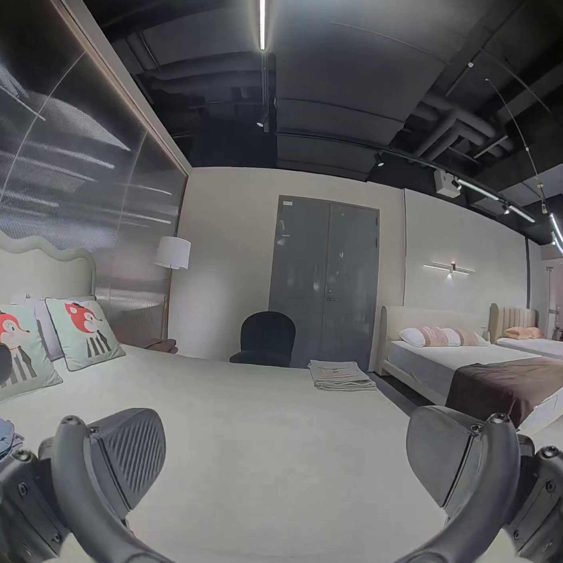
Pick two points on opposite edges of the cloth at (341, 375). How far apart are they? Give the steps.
Real size ≈ 29.7 cm
Endpoints: (311, 374), (369, 377)
Apparent size = √((369 - 311)² + (377 - 374)²) = 58 px
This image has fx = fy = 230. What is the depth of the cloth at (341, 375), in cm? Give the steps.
Depth = focal length × real size / apparent size = 230 × 29.7 / 58 = 117.8 cm
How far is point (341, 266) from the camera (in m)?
2.923
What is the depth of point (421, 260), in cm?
294.1
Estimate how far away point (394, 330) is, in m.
2.701
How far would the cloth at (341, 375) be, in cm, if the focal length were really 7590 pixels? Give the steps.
Depth = focal length × real size / apparent size = 7590 × 29.7 / 58 = 3886.6 cm
